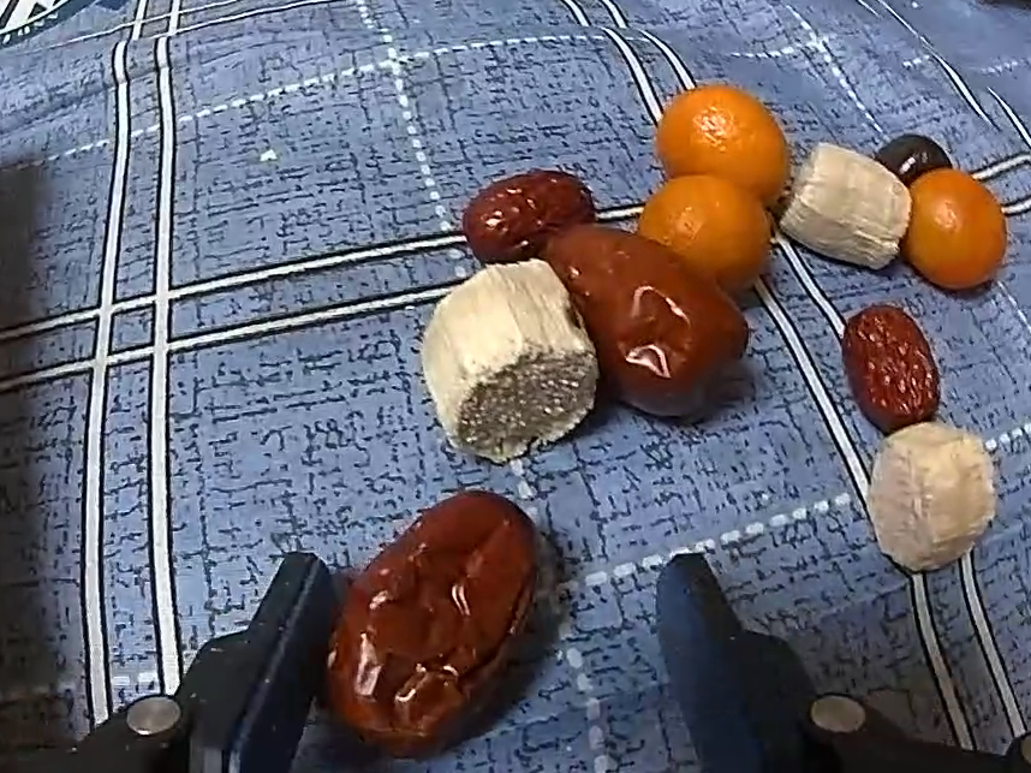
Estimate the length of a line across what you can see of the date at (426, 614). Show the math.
Actual size: about 2.6 cm
Edges: (355, 576), (509, 660)
Size in the image = sqrt((509 - 355)^2 + (660 - 576)^2) = 175 px
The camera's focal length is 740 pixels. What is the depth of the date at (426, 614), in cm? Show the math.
Depth = focal length * actual size / size in the image = 740 * 2.6 / 175 = 11.0 cm
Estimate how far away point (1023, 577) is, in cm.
13.1
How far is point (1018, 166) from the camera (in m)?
0.208
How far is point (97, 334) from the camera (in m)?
0.153
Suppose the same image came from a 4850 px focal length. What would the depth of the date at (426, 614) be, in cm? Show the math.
Depth = focal length * actual size / size in the image = 4850 * 2.6 / 175 = 72.1 cm
